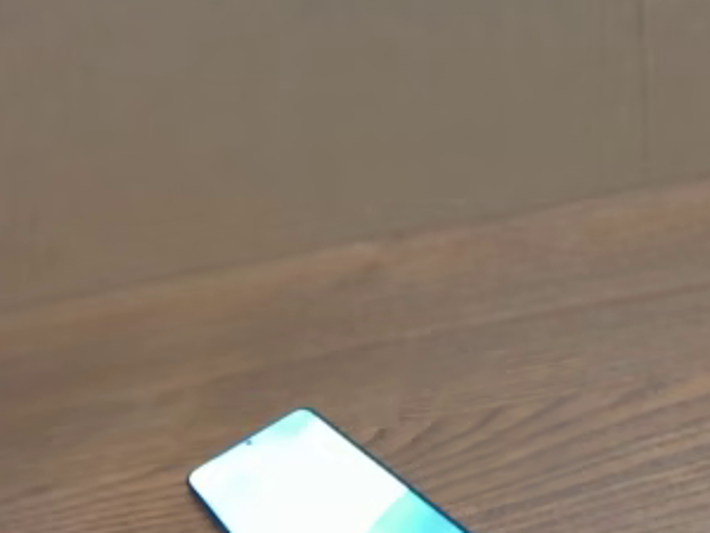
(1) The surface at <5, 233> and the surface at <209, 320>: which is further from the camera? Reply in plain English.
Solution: That's the surface at <5, 233>.
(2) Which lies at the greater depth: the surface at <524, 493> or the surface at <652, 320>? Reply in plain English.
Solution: I think the surface at <652, 320>.
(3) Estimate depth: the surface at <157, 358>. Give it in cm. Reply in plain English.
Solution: About 54.0 cm from the camera.
